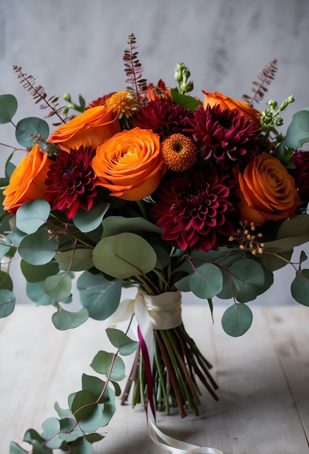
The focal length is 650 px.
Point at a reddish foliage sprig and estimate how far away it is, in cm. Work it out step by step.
Location: (133, 69)
Edges: (128, 34), (138, 105)
Size in pixels = √((138 − 128)² + (105 − 34)²) = 72 px
Physical size ≈ 7.8 cm
Distance = focal length × physical size ÷ size in pixels = 650 × 7.8 ÷ 72 = 70.4 cm
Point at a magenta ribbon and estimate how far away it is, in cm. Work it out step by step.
Location: (147, 372)
Edges: (139, 326), (154, 420)
Size in pixels = √((154 − 139)² + (420 − 326)²) = 95 px
Physical size ≈ 11.5 cm
Distance = focal length × physical size ÷ size in pixels = 650 × 11.5 ÷ 95 = 78.7 cm
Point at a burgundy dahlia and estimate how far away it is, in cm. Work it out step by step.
Location: (195, 210)
Edges: (165, 239), (229, 177)
Size in pixels = √((229 − 165)² + (239 − 177)²) = 89 px
Physical size ≈ 9.2 cm
Distance = focal length × physical size ÷ size in pixels = 650 × 9.2 ÷ 89 = 67.2 cm
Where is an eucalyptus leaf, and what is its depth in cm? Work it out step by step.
Location: (124, 255)
Edges: (93, 254), (156, 257)
Size in pixels = √((156 − 93)² + (257 − 254)²) = 63 px
Physical size ≈ 6.8 cm
Distance = focal length × physical size ÷ size in pixels = 650 × 6.8 ÷ 63 = 70.2 cm
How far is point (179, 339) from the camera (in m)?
0.83
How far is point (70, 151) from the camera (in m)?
0.70
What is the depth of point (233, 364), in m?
0.96
